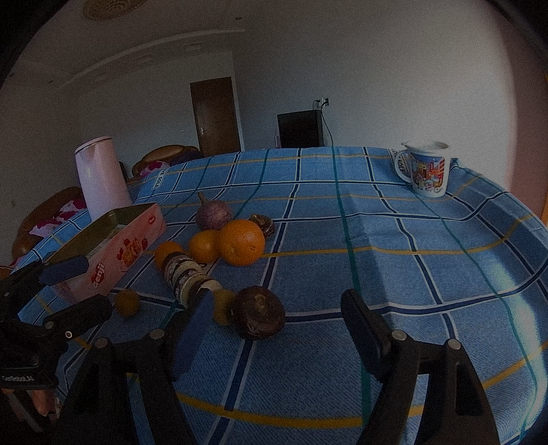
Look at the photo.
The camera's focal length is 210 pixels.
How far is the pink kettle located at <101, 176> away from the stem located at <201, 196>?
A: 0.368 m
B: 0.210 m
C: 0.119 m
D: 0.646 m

A

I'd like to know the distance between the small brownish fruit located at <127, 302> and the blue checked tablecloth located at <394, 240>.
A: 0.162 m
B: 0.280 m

B

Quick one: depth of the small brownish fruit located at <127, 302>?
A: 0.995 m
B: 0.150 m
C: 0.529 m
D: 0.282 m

B

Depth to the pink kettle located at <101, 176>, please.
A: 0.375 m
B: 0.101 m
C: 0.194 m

A

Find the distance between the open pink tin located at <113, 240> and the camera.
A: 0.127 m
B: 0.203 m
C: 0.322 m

B

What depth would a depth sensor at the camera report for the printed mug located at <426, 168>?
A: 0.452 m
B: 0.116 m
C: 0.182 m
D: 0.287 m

D

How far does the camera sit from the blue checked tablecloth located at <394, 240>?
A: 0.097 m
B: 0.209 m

B

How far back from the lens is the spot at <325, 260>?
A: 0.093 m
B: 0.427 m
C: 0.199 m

C

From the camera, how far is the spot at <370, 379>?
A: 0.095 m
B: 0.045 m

A

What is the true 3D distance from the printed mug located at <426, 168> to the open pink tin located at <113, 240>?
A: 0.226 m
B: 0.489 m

B

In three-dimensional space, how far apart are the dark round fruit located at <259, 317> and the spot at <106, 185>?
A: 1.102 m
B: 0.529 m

B

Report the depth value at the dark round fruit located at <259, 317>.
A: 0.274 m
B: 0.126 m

B

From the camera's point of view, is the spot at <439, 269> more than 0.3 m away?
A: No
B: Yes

A

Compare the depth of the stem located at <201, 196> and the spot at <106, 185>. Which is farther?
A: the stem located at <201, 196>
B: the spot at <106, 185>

B

